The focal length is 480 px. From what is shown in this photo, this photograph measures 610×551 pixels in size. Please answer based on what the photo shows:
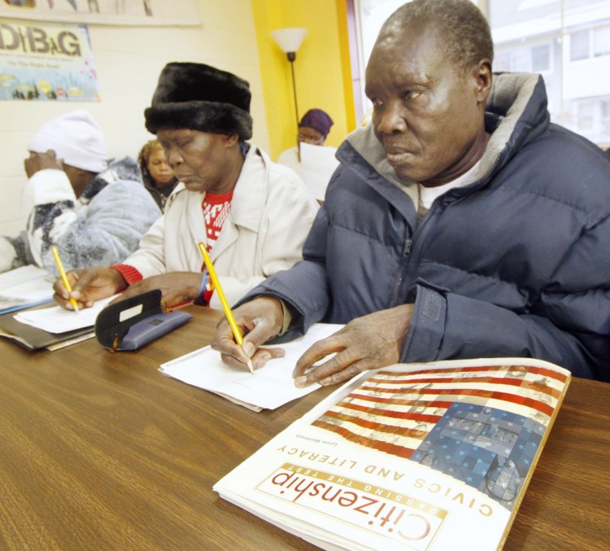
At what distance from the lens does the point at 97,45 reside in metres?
2.71

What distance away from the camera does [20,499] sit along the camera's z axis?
52 cm

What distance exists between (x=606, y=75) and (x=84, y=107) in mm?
3550

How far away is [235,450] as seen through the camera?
549mm

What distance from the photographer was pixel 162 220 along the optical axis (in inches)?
69.9

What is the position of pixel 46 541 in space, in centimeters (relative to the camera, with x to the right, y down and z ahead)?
(-24, 25, 45)

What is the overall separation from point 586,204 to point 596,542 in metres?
0.58

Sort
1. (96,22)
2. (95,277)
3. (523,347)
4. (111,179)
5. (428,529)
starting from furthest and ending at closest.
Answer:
(96,22) > (111,179) > (95,277) > (523,347) > (428,529)

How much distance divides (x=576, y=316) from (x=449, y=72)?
47cm

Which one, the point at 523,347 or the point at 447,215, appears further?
the point at 447,215

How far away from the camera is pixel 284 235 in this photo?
149 centimetres

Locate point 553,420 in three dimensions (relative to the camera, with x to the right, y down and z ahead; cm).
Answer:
(24, 14, 47)

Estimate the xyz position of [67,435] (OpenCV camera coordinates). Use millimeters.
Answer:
(-316, 212, 640)

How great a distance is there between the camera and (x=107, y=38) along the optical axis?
9.06 feet

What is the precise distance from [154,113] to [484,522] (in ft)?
4.77

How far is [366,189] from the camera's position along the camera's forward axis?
3.50ft

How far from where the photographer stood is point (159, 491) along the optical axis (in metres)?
0.49

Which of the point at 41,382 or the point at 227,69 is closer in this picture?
the point at 41,382

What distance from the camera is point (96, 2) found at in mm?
2684

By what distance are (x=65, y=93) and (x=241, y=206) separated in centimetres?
170

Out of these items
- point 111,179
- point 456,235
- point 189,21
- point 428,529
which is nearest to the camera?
point 428,529

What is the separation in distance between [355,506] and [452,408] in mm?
166

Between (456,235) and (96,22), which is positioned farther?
(96,22)
